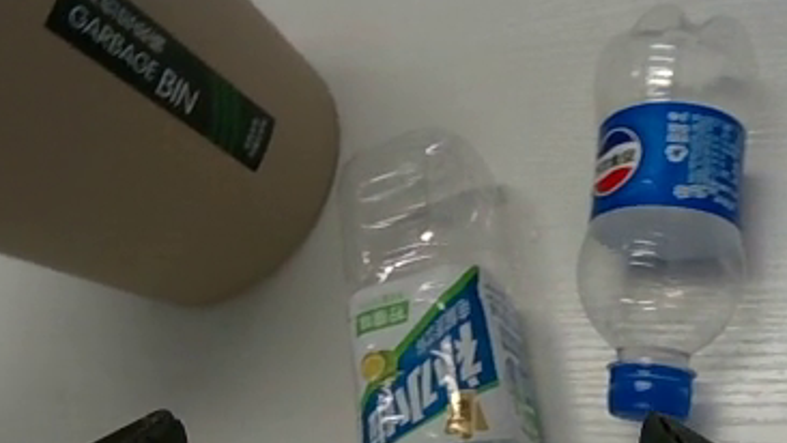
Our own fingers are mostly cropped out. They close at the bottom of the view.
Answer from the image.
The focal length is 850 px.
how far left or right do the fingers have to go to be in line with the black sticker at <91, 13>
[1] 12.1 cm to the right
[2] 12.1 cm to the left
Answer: 2
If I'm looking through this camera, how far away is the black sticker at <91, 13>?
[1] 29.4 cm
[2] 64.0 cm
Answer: 1
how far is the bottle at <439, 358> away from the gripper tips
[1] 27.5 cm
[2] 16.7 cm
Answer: 2
